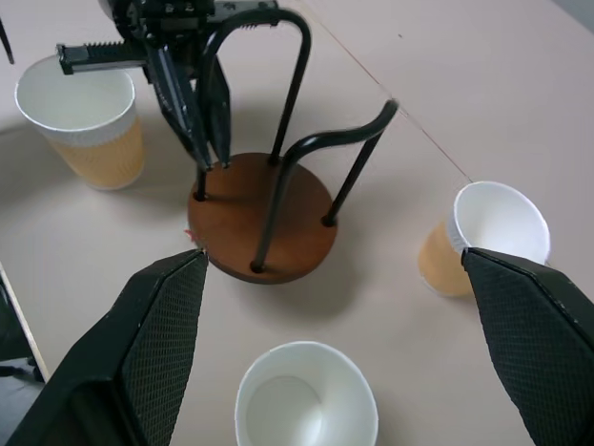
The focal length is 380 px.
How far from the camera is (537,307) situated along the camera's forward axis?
2.84 inches

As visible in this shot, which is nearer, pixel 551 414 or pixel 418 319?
pixel 551 414

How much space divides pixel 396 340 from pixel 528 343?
239mm

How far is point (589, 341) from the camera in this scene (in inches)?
2.40

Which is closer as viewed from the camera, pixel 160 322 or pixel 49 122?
pixel 160 322

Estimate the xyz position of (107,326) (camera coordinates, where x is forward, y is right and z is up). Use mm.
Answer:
(64, -33, -18)

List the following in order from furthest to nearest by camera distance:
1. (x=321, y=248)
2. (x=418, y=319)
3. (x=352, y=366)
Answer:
(x=418, y=319), (x=321, y=248), (x=352, y=366)

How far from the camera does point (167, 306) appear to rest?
0.073 metres

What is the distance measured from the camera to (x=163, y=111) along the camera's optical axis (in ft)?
0.620

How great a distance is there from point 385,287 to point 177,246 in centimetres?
17.4

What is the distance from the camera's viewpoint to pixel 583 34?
1.905 feet

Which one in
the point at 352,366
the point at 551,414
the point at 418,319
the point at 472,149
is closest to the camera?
the point at 551,414

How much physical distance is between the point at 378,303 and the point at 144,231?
19.8cm

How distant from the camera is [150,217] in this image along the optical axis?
30.5 cm

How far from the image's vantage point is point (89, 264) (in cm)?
28.1

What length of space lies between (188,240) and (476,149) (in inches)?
12.58

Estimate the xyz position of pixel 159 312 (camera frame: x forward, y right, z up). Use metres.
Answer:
(0.070, -0.025, -0.017)

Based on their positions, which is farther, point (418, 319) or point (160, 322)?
point (418, 319)

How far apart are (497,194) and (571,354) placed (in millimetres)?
247

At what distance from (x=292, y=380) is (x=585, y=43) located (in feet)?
2.167

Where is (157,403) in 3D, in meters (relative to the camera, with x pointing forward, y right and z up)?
(0.067, -0.025, -0.032)

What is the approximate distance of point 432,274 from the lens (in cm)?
31.2

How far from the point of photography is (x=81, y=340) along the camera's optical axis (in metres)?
0.062
